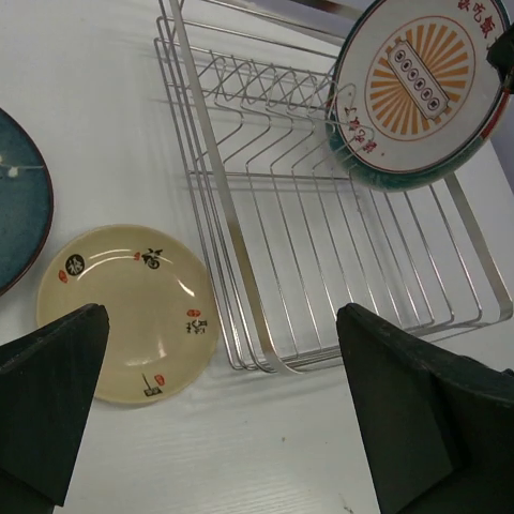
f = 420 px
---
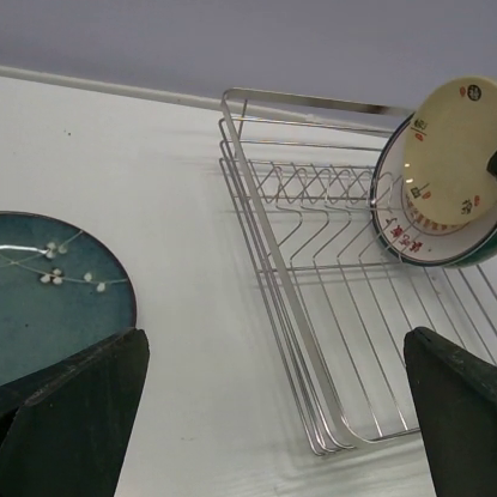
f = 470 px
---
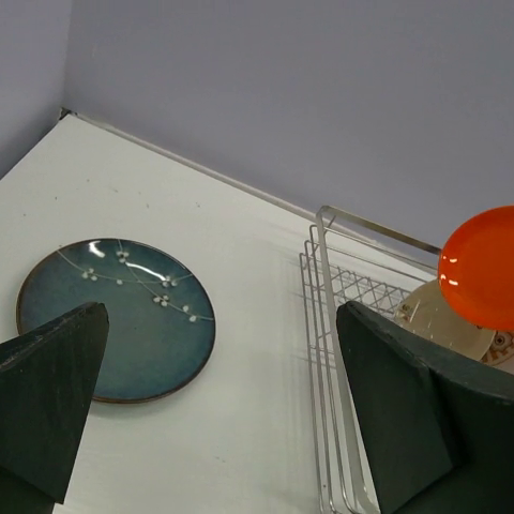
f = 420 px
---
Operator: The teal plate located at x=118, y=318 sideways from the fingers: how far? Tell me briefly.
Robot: For the teal plate located at x=118, y=318: 12.6 centimetres left.
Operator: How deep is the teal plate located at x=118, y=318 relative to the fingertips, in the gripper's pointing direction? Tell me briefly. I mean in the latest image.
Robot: Something like 16.3 centimetres.
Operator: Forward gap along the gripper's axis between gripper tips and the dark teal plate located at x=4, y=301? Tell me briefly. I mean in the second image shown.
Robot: 15.5 centimetres ahead.
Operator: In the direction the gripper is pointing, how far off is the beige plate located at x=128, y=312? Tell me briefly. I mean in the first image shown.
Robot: About 11.0 centimetres.
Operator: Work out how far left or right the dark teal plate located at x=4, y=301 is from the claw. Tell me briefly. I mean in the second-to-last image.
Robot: Something like 23.9 centimetres left.
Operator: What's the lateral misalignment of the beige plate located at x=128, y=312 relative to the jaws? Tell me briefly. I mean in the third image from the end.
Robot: Roughly 8.6 centimetres left for the beige plate located at x=128, y=312.
